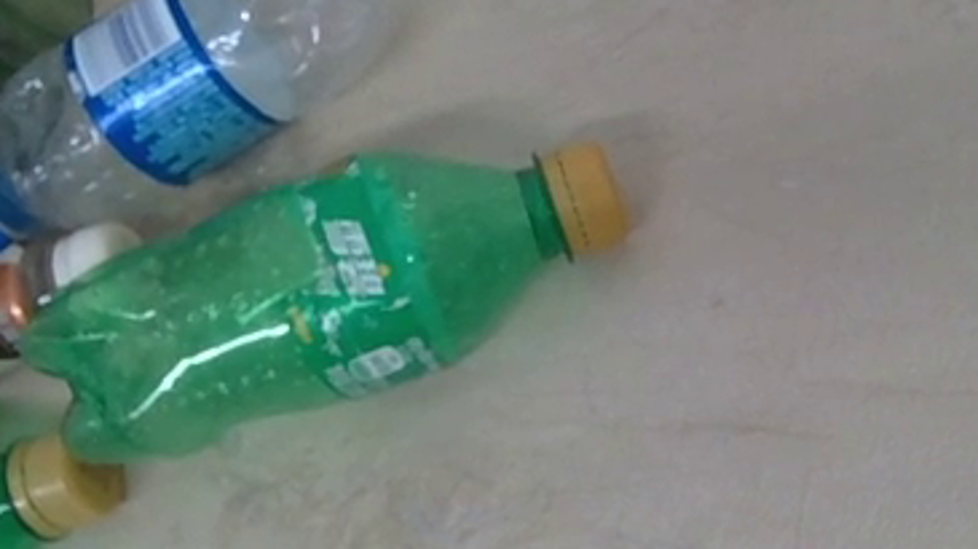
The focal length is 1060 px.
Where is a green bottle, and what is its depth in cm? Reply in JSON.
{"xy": [352, 282], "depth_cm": 26.4}
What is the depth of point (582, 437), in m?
0.287
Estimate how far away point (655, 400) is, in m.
0.284
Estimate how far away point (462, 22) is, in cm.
34.7
